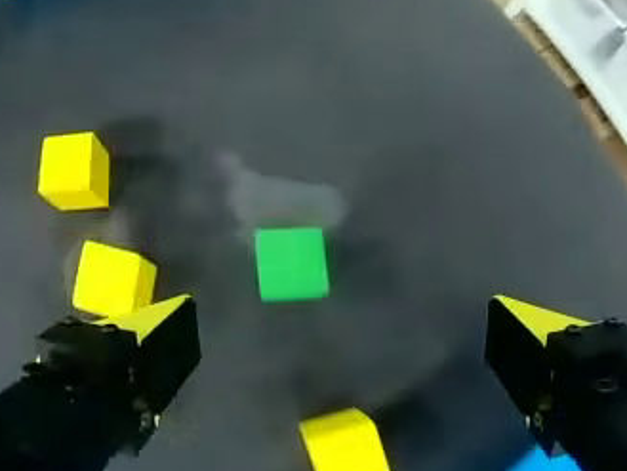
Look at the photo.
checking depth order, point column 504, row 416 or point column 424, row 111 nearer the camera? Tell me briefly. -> Point column 504, row 416, it seems.
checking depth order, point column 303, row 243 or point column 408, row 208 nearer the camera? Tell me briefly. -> Point column 303, row 243, it seems.
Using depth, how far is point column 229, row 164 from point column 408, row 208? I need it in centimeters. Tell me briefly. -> 9.8cm
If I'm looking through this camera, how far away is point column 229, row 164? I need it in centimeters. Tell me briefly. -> Close to 20.6cm.
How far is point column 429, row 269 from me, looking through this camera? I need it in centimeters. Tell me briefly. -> Approximately 20.5cm.
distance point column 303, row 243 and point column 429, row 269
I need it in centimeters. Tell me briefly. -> ~7.4cm
